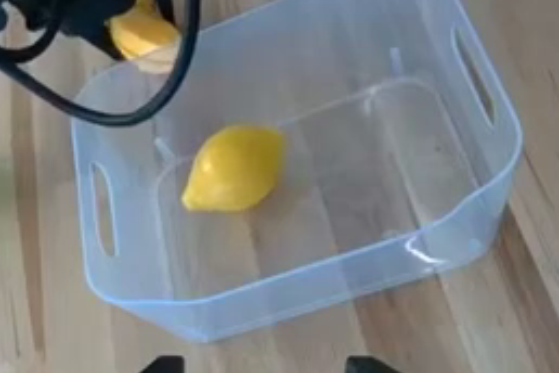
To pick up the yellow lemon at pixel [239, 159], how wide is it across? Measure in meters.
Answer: 0.049
